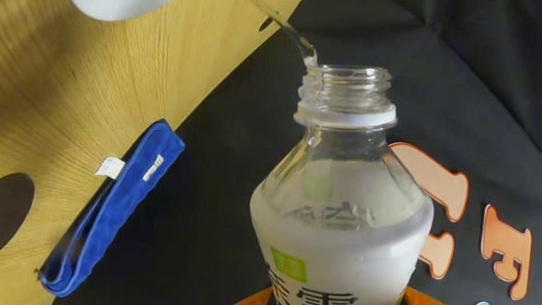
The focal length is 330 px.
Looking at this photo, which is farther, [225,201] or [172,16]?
[225,201]

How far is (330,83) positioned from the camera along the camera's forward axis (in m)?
0.079

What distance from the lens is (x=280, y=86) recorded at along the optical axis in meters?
0.689

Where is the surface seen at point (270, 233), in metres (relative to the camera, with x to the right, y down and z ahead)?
(-0.001, 0.023, 0.079)

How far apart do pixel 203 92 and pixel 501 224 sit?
942 mm

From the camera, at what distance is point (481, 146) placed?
0.811 metres

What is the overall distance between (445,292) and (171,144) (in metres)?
0.729

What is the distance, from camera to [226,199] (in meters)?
0.579

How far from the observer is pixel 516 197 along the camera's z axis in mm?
840

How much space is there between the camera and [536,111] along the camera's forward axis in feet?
2.737

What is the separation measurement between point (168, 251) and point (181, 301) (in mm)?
103

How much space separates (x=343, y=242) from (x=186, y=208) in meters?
0.524

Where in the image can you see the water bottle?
[340,249]

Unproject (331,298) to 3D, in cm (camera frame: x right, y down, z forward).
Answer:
(1.5, 4.6, 7.9)

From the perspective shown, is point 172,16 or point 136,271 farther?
point 136,271

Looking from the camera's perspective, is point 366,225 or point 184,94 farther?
point 184,94

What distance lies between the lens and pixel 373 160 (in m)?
0.080

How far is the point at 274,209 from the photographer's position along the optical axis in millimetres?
81
